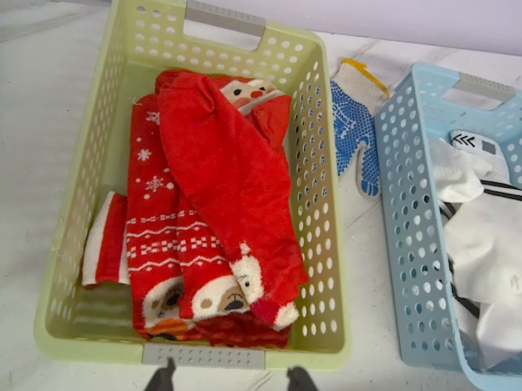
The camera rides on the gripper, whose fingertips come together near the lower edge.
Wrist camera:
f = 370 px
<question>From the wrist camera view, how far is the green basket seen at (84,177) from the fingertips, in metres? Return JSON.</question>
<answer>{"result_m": 0.218}</answer>
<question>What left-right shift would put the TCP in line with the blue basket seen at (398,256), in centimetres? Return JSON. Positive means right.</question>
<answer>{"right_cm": 16.6}</answer>
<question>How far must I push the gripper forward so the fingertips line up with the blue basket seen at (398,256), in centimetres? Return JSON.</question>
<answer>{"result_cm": 23.7}</answer>
